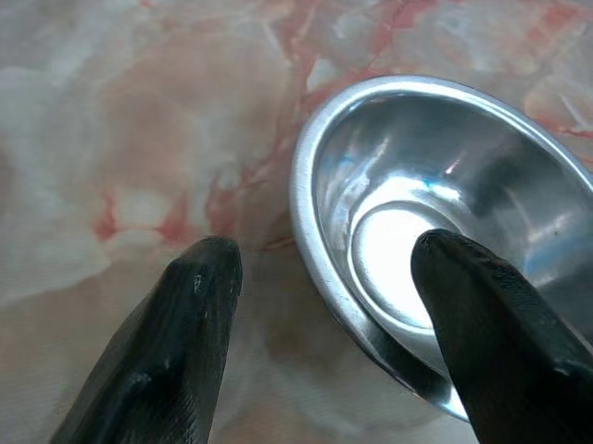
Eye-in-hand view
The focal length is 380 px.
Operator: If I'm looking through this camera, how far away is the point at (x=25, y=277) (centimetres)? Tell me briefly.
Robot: About 12.2 centimetres.
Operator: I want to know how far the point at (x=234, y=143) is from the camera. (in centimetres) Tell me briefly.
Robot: It's about 17.0 centimetres away.
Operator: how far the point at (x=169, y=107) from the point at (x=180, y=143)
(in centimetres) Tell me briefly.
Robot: Just about 2.2 centimetres.
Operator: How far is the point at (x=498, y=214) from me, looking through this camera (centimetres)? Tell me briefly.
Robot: Somewhere near 15.0 centimetres.
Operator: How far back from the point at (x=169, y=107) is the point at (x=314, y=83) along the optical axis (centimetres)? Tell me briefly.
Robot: Roughly 3.0 centimetres farther from the camera.
